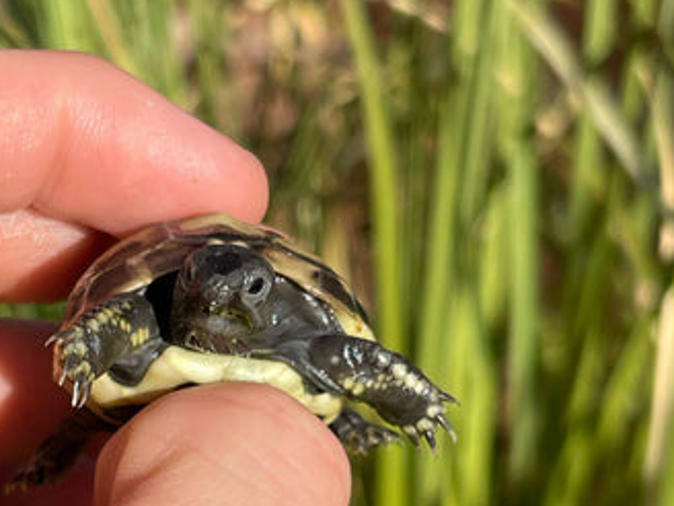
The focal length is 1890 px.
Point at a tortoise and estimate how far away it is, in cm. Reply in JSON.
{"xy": [225, 338], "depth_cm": 19.5}
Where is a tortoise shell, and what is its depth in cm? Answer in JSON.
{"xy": [196, 235], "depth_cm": 18.9}
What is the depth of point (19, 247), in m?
0.198
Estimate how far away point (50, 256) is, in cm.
20.2
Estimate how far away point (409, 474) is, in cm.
19.3
